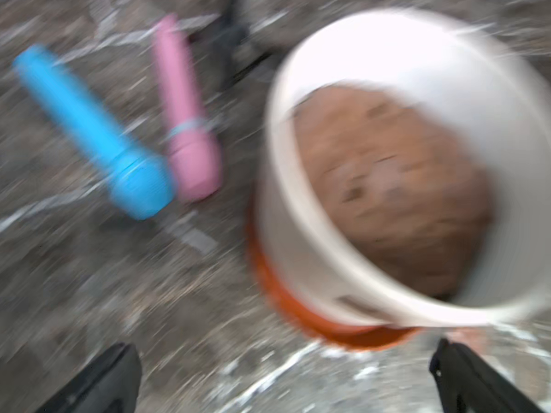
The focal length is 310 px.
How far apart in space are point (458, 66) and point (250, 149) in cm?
22.3

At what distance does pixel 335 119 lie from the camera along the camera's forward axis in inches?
10.12

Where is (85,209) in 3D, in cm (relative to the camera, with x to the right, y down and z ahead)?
(-19.0, 0.2, 31.9)

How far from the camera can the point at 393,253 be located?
227 millimetres

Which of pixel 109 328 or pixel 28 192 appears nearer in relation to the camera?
pixel 109 328

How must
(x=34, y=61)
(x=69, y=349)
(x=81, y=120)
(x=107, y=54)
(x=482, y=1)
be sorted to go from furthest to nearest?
(x=482, y=1) → (x=107, y=54) → (x=34, y=61) → (x=81, y=120) → (x=69, y=349)

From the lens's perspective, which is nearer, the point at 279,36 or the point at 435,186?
the point at 435,186

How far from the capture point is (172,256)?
31.5 centimetres

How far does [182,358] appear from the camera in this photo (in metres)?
0.288

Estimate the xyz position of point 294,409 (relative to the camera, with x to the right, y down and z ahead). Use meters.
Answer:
(0.018, 0.165, 0.286)

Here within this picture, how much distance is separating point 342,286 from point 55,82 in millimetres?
360

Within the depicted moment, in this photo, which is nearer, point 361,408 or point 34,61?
point 361,408

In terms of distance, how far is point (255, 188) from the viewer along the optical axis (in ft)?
1.145

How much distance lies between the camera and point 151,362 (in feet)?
0.933

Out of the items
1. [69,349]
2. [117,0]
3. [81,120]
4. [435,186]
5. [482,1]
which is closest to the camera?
[435,186]

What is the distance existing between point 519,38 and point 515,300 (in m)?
0.554

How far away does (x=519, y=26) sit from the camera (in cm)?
51.5

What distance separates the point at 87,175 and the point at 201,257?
0.146m

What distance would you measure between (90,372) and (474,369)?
0.100 metres

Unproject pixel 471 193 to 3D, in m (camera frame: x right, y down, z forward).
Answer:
(0.160, -0.010, 0.247)

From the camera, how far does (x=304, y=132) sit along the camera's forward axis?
0.808 ft

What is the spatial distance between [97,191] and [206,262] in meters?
0.134

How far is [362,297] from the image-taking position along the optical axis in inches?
6.56
